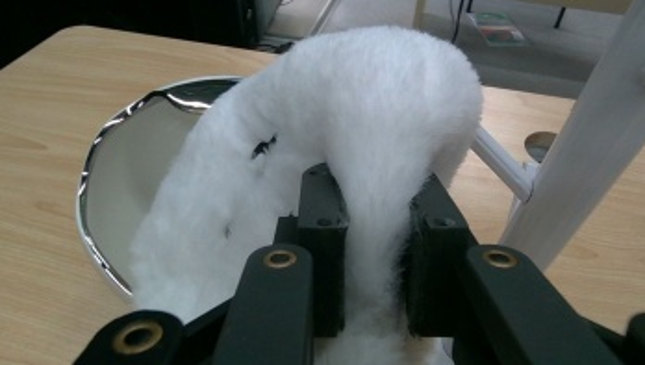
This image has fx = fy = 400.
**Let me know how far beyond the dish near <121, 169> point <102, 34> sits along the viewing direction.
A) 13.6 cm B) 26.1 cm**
B) 26.1 cm

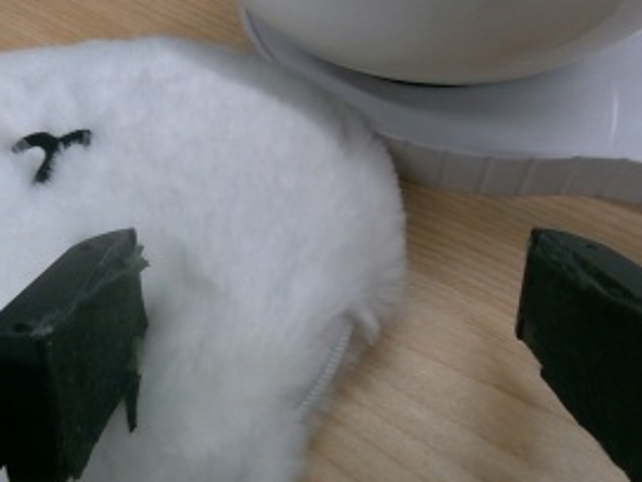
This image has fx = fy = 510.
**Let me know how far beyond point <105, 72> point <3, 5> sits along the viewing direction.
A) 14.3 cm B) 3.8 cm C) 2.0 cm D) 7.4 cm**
D) 7.4 cm

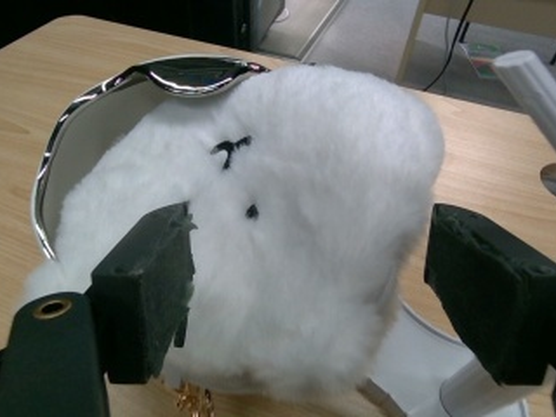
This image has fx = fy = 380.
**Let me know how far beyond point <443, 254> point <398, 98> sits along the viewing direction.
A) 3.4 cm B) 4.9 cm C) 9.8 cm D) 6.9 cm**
A) 3.4 cm

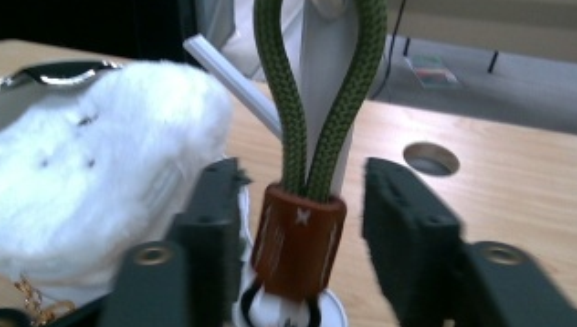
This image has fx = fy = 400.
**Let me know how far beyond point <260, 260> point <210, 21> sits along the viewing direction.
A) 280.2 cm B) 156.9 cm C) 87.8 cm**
B) 156.9 cm

